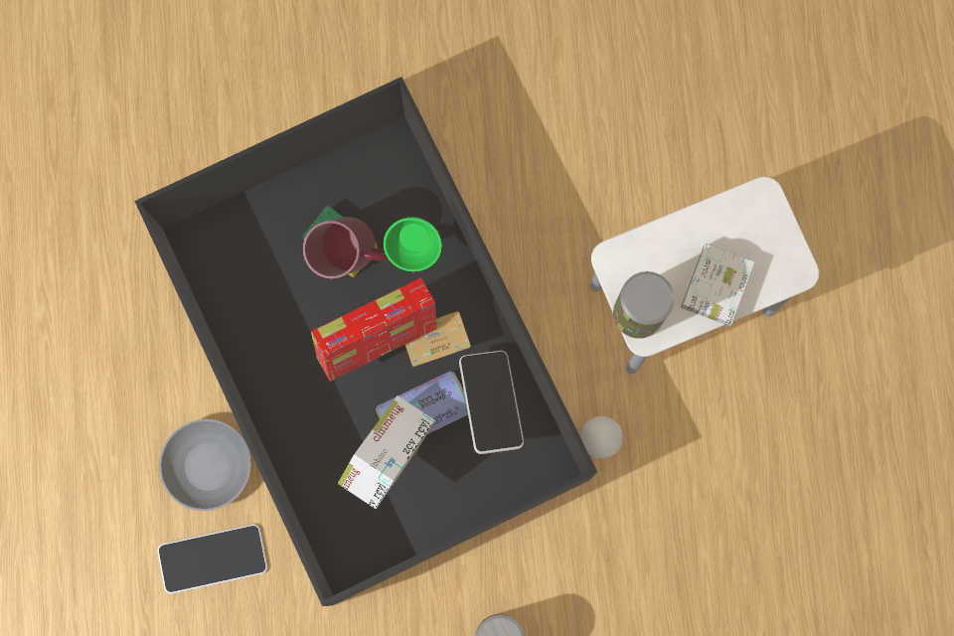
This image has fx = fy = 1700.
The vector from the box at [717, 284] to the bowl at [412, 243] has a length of 0.44 metres.
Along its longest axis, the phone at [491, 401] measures 0.14 metres.
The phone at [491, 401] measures 0.07 metres across.
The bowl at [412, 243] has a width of 0.08 metres.
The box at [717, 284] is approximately 0.07 metres in width.
